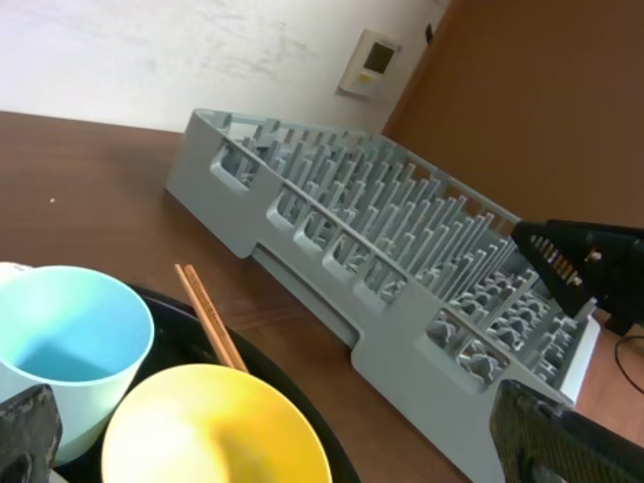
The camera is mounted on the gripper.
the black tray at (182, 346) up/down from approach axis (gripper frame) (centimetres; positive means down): 14.6
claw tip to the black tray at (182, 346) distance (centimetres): 26.2
